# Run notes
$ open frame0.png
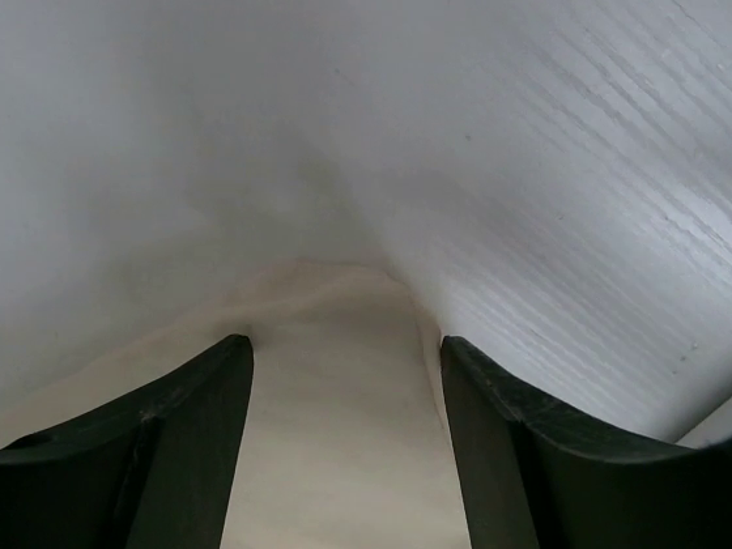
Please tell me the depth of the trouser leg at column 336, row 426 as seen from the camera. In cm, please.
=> Roughly 18.3 cm
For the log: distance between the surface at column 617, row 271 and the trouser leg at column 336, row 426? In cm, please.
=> Roughly 10.7 cm
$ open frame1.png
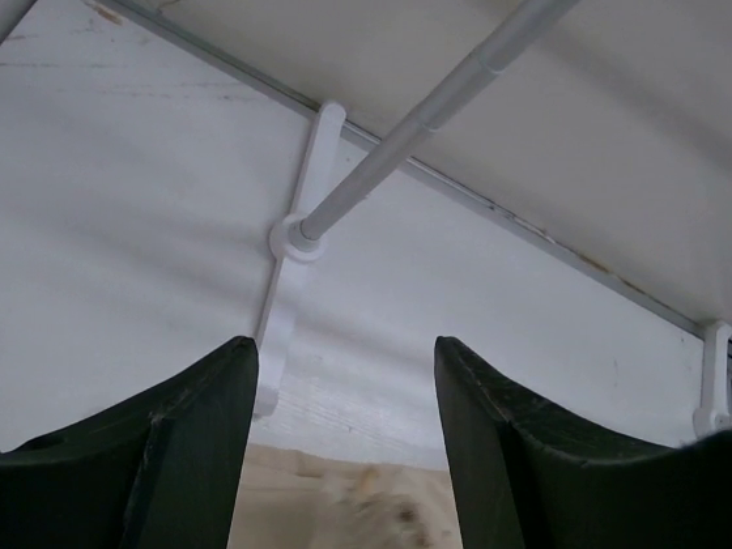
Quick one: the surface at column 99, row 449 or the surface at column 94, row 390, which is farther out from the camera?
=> The surface at column 94, row 390
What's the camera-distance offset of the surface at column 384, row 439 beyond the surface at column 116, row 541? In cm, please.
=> Roughly 47.4 cm
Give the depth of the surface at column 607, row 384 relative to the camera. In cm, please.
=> Roughly 71.6 cm
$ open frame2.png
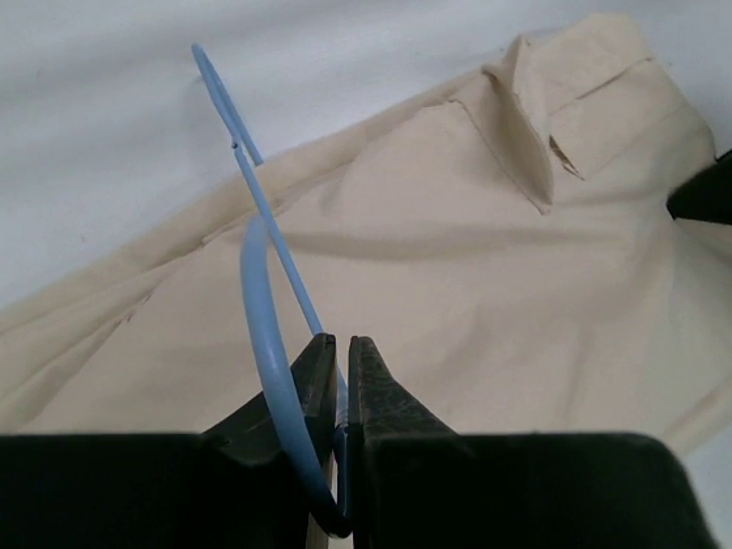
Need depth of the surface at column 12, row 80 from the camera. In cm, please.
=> Roughly 29.2 cm
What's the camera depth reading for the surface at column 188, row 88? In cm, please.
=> Roughly 29.5 cm
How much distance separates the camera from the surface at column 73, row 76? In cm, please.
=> Roughly 29.4 cm
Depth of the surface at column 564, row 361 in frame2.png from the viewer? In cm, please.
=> Roughly 25.2 cm
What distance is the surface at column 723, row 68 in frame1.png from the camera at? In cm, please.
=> Roughly 48.3 cm
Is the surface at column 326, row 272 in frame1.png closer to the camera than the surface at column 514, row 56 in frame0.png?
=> No
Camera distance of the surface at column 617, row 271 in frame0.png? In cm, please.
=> Roughly 15.7 cm
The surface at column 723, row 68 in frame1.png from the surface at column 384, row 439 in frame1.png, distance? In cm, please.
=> Roughly 48.9 cm
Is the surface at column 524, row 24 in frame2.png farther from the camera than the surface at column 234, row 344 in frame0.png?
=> Yes
